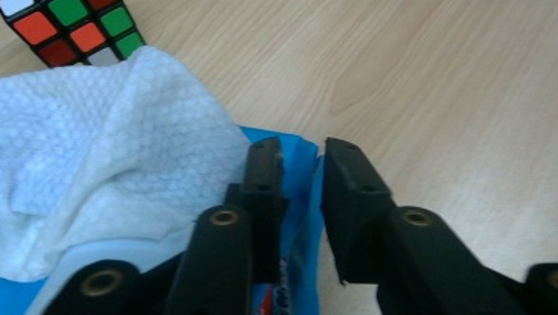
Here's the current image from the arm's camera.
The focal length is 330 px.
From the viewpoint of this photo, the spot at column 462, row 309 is 0.049m away.
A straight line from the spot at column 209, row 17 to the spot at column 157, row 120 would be 0.142m long.
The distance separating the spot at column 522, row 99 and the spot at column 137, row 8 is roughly 0.251m.
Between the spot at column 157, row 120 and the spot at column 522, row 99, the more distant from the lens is the spot at column 522, row 99.
